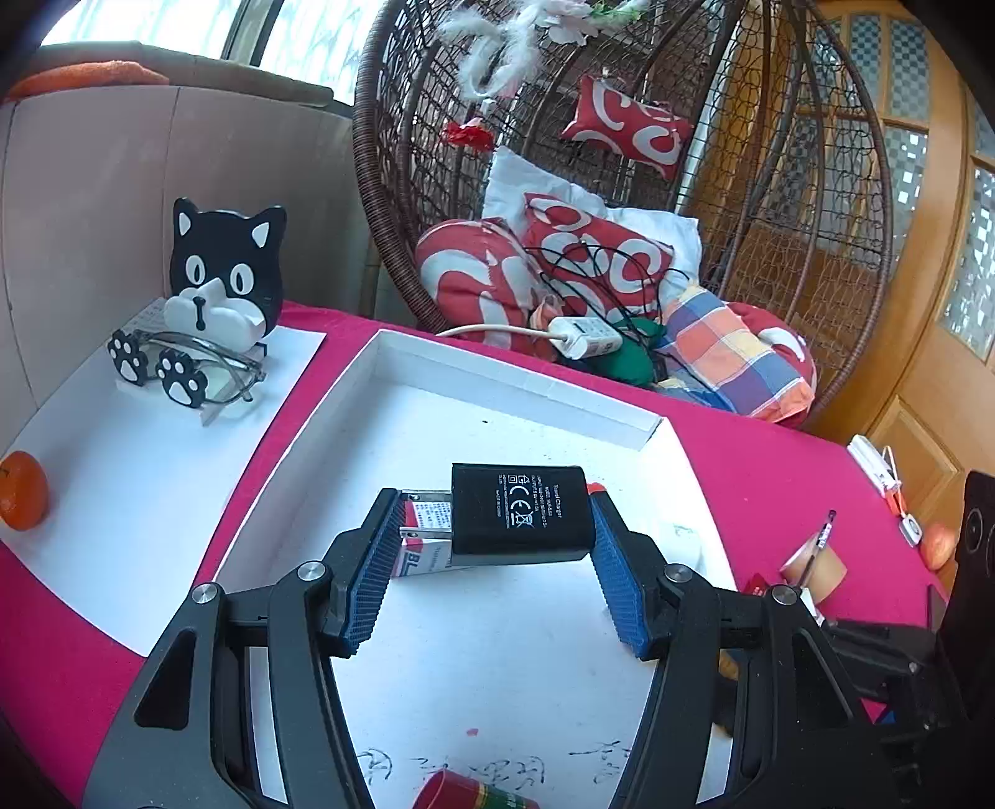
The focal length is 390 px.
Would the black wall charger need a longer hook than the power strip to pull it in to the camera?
no
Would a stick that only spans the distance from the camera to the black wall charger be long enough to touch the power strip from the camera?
no
